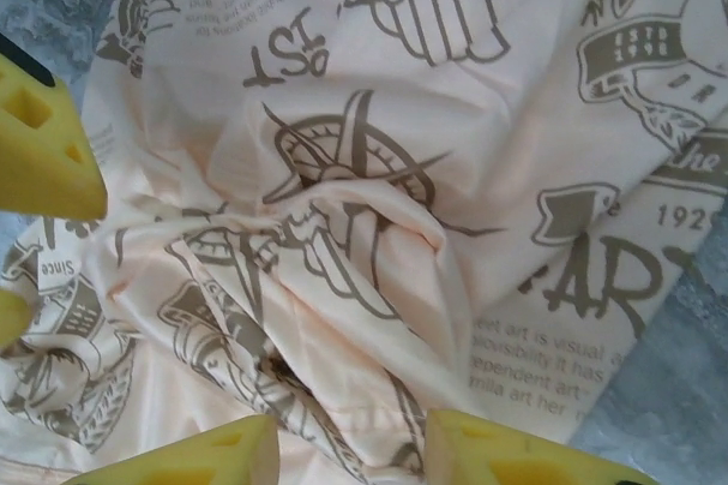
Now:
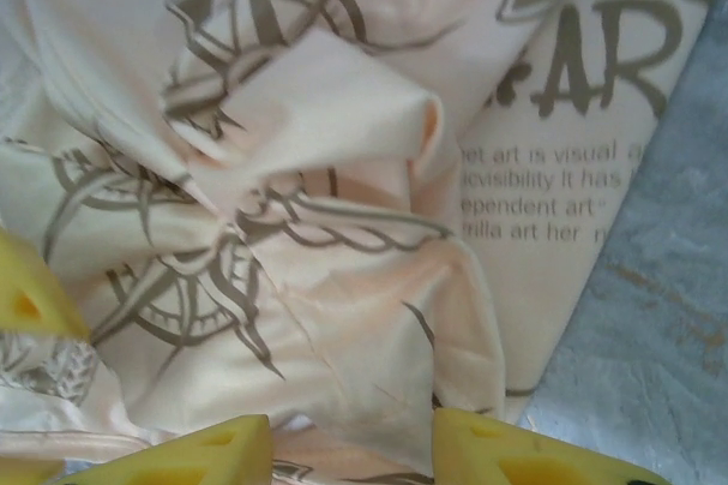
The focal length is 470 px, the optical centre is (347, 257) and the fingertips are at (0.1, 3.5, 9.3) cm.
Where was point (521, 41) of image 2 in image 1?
[545, 258]
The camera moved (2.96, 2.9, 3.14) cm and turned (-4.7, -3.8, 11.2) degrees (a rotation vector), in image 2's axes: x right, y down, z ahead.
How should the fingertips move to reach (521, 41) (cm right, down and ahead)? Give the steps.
Same point in image 1: (545, 258)
Lens distortion: small
Without the rotation = (545, 258) rotated by (4.7, 3.8, -11.2) degrees = (577, 176)
Disparity in y = 176 - 41 = 135 px
Pixels from centre = 176 - 257 = -81 px
Depth = (focal length * move down - pixels from centre * move ahead) / disparity = (470 * 2.9 - (-81) * 3.14) / 135 = (1363 - (-254.34)) / 135 = 1617.34 / 135 = 12.0 cm
Right of the camera = (x - centre x) * depth / focal length = (521 - 347) * 12.0 / 470 = 4.4 cm
Down from the camera = (y - centre y) * depth / focal length = (41 - 257) * 12.0 / 470 = -5.5 cm
Offset = (right, down, depth) - fingertips = (4.4, -5.5, 12.0) - (0.1, 3.5, 9.3) = (4.3, -9.0, 2.7) cm
Between the fingers? no
